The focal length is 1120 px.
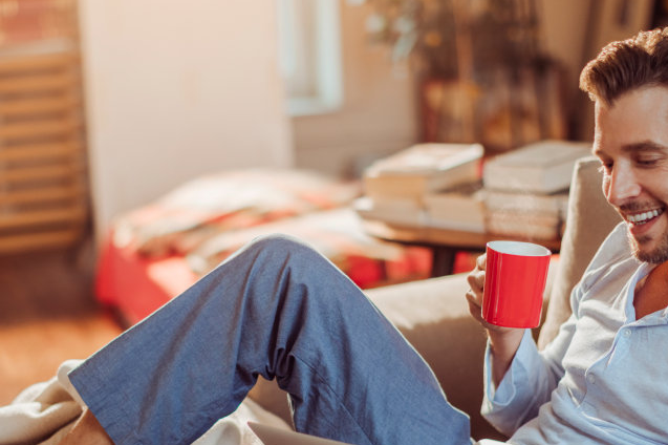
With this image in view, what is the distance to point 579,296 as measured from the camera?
1.66 m

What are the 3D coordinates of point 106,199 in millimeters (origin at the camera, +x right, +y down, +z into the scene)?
(-837, -83, 4115)

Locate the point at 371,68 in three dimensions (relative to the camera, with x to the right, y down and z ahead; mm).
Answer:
(169, -692, 5115)

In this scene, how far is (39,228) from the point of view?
486cm

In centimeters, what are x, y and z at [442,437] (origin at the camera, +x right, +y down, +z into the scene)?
(14, 29, 149)

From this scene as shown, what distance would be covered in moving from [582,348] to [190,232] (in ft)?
6.70

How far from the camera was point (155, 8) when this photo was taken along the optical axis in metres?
4.11

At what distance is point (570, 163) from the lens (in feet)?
7.47

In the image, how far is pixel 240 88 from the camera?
4.27 metres

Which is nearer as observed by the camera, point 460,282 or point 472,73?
point 460,282

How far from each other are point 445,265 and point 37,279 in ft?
7.40

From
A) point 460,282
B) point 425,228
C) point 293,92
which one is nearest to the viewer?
point 460,282

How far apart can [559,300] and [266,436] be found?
710mm

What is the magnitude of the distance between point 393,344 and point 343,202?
220cm

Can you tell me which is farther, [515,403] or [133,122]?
[133,122]

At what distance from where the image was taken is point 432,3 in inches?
180

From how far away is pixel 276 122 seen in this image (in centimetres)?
433

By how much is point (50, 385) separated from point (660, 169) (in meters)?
0.96

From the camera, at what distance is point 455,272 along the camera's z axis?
2.82 meters

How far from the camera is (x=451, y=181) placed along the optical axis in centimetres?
251

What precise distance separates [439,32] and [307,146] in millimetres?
867

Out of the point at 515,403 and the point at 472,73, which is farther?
the point at 472,73

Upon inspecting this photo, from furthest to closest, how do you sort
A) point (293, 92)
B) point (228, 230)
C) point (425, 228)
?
1. point (293, 92)
2. point (228, 230)
3. point (425, 228)
